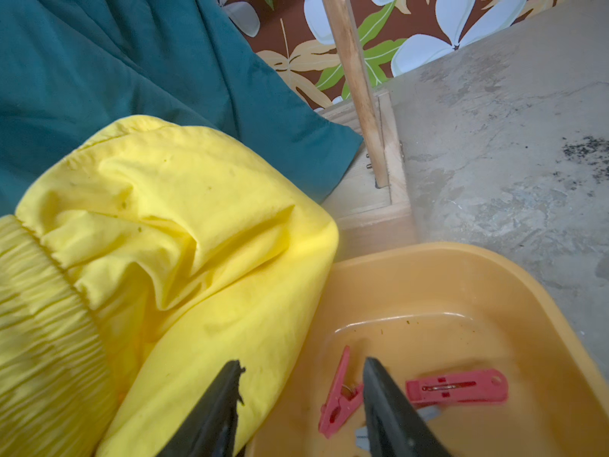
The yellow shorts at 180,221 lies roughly 9 cm from the fingertips.
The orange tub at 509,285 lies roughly 13 cm from the fingertips.
